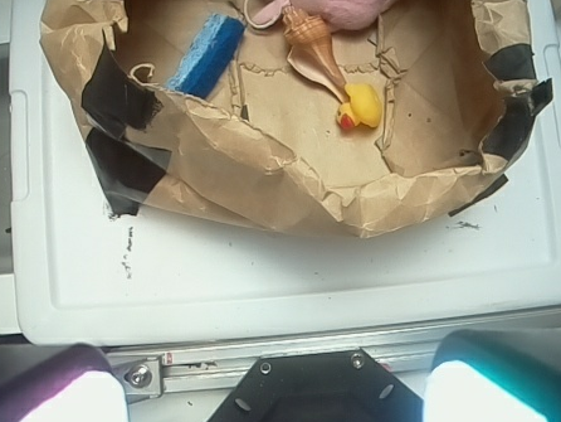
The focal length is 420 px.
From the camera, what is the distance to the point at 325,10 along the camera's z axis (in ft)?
0.96

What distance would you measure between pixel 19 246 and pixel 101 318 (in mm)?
85

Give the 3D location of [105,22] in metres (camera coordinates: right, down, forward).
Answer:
(-0.090, -0.097, 0.208)

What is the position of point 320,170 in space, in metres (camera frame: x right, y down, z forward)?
(0.029, -0.029, 0.305)

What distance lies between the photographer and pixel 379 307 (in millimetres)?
301

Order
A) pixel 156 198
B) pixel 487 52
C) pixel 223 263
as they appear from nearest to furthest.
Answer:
1. pixel 487 52
2. pixel 156 198
3. pixel 223 263

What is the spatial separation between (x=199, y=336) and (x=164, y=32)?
0.755ft

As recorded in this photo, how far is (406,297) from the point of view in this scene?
30.3 centimetres

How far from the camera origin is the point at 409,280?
11.97 inches

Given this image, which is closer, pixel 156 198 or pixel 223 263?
pixel 156 198

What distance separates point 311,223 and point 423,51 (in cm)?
18.4

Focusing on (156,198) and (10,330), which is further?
(10,330)

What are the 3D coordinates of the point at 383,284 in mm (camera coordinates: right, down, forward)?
(75, 53, 303)

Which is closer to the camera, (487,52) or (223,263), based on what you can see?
(487,52)

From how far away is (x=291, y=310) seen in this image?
0.985 ft

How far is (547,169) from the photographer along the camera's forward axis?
31.5 centimetres

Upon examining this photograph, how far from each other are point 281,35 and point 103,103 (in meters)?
0.16

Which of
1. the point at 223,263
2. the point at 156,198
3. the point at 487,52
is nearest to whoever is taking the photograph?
the point at 487,52

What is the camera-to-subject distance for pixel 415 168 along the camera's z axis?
30.5 cm

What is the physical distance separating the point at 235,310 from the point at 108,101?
16.9 centimetres

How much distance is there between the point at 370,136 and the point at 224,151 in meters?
0.15

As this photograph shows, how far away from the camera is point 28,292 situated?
29.8 cm

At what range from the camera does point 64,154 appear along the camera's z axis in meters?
0.31
